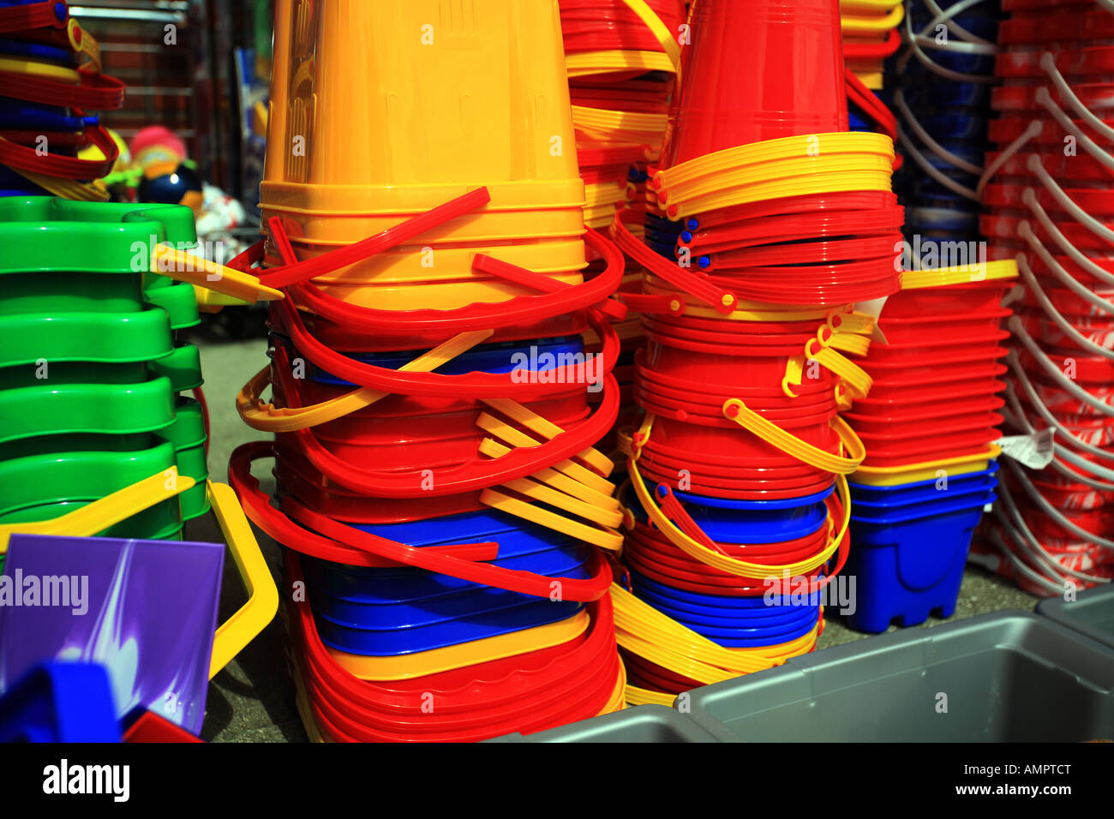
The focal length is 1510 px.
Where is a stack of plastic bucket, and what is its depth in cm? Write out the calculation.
Position in the image: (927, 441)
Opposite edges: (883, 629), (961, 267)
Size in the image = √((961 − 883)² + (629 − 267)²) = 370 px
Real size ≈ 29.4 cm
Depth = focal length × real size / size in the image = 1510 × 29.4 / 370 = 120.0 cm
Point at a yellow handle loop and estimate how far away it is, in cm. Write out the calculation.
Position in the image: (348, 399)
Opposite edges: (245, 421), (493, 332)
Size in the image = √((493 − 245)² + (421 − 332)²) = 263 px
Real size ≈ 16.2 cm
Depth = focal length × real size / size in the image = 1510 × 16.2 / 263 = 93.0 cm
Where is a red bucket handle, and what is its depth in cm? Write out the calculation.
Position in the image: (392, 548)
Opposite edges: (232, 485), (602, 595)
Size in the image = √((602 − 232)² + (595 − 485)²) = 386 px
Real size ≈ 24.7 cm
Depth = focal length × real size / size in the image = 1510 × 24.7 / 386 = 96.6 cm
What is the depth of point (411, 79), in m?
0.91
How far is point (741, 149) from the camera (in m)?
1.00
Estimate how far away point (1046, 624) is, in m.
0.98
